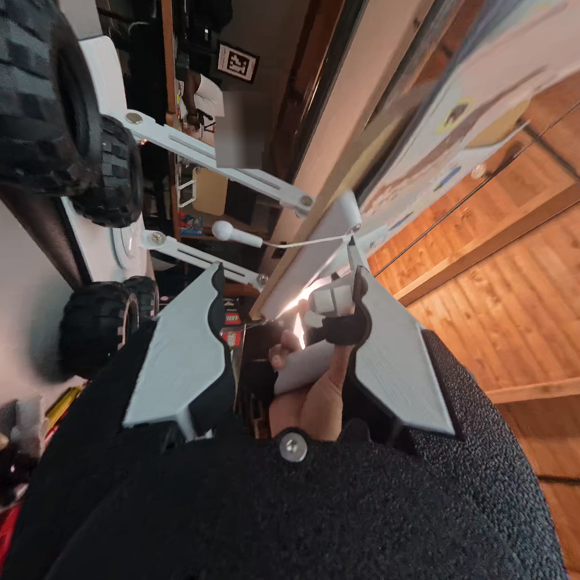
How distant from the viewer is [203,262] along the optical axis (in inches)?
11.82

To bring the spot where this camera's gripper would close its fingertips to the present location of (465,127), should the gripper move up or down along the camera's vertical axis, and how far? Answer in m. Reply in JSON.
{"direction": "up", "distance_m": 0.095}

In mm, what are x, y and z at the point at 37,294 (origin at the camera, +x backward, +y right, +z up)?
(-103, -107, -2)

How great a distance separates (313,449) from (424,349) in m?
0.051

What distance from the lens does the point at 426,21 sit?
2.083 meters

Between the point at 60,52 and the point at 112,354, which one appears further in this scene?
the point at 112,354

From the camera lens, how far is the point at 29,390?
0.099 meters

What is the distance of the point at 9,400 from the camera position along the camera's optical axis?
88mm

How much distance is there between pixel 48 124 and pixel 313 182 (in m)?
4.615

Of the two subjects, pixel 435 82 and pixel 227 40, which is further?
pixel 227 40

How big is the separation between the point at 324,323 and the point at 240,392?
0.125m

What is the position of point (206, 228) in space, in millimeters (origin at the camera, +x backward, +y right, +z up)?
(-3371, -1161, 847)

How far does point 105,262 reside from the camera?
171 mm

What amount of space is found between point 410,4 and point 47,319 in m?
4.095

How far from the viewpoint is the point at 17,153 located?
0.065m

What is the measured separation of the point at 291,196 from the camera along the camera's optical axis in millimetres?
192

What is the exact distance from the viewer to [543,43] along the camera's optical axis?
0.106 metres

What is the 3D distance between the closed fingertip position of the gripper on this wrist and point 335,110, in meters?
4.094

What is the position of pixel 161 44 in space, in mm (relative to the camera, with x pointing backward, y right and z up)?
(-1041, -551, 1049)

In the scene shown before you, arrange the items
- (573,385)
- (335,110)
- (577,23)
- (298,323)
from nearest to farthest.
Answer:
(577,23), (298,323), (573,385), (335,110)

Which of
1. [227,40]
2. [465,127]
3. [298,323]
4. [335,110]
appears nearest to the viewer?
[465,127]

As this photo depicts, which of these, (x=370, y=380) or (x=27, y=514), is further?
(x=370, y=380)

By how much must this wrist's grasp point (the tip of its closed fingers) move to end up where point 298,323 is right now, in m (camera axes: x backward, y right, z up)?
(-0.226, 0.014, -0.066)

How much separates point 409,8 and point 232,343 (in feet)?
13.070

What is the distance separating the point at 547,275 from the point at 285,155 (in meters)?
3.669

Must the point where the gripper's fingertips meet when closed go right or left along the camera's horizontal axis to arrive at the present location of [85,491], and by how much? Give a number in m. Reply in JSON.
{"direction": "left", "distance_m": 0.040}

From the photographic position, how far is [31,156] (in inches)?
2.61
